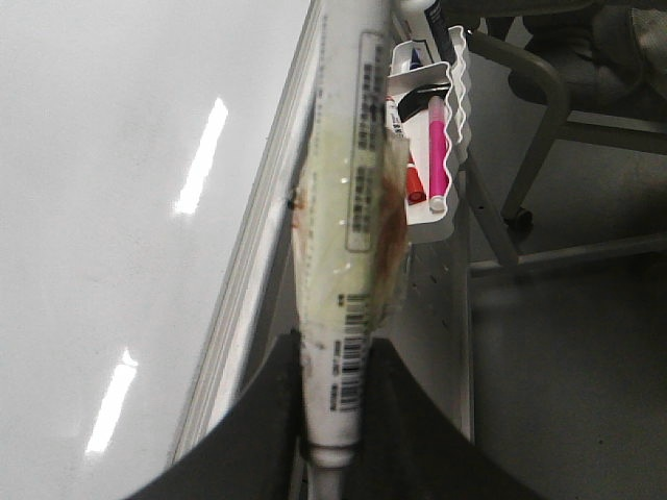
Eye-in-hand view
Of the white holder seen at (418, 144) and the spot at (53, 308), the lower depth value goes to the spot at (53, 308).
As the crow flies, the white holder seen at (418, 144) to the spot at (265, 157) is 9.1 inches.
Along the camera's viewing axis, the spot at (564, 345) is 37.6 inches out.
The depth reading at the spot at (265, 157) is 11.0 inches.
